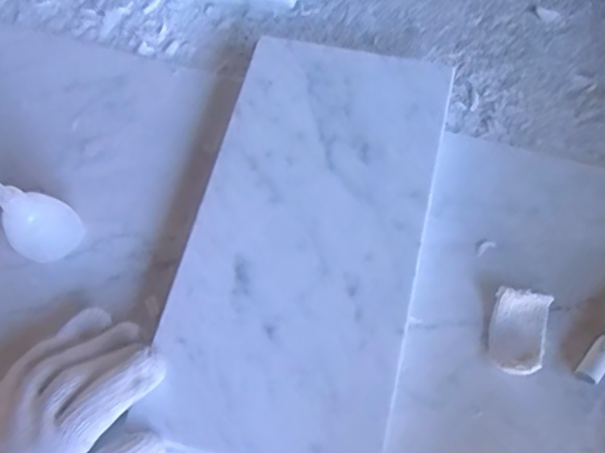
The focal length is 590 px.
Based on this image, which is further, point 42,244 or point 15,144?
point 15,144

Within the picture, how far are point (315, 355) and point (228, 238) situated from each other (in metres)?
0.097

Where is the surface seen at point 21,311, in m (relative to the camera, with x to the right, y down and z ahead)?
(-0.196, 0.059, 0.407)

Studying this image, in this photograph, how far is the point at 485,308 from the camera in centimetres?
39.4

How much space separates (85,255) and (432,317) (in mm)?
249

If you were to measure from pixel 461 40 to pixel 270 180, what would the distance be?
0.222 metres

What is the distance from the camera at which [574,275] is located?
15.85 inches

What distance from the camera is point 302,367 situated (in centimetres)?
35.6

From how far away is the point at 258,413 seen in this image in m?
0.346

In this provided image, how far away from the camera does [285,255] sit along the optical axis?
0.387 metres

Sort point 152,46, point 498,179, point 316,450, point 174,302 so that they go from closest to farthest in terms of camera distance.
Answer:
point 316,450 < point 174,302 < point 498,179 < point 152,46

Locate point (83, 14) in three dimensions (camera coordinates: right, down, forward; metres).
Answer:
(-0.197, -0.190, 0.530)

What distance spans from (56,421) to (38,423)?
0.034ft

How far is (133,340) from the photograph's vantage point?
0.378 meters

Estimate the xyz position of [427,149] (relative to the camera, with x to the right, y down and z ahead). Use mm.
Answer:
(87, -54, 416)

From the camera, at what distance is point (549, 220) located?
422 millimetres

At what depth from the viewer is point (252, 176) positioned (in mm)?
412

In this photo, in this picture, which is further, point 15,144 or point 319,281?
point 15,144

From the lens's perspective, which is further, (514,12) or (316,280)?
(514,12)

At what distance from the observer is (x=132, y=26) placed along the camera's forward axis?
523mm

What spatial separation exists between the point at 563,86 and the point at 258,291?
0.994 feet

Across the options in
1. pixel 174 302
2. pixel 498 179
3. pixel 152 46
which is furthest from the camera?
pixel 152 46

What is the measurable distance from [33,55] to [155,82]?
11.7cm
